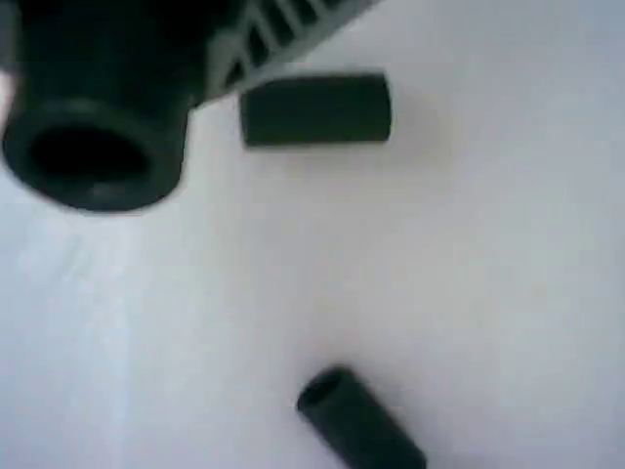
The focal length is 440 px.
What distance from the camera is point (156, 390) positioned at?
233mm

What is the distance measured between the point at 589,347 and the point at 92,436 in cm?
26.5

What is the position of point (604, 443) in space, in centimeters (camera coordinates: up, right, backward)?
(-10.6, 14.3, -22.3)

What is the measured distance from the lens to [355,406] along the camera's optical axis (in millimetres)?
217

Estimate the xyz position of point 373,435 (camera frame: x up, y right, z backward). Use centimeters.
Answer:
(-9.7, 2.4, -21.4)

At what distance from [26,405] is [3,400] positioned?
1.4 centimetres

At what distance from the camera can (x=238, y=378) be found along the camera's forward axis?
9.21 inches

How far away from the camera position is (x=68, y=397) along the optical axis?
0.232 meters

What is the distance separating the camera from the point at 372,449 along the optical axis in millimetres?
211

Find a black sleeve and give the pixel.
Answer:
[97, 149]

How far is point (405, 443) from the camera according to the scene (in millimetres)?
217

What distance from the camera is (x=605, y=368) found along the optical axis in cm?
23.4

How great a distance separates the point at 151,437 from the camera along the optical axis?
0.741 ft

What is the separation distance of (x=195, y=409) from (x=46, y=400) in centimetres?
8.0

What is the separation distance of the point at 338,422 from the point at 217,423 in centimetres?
6.4
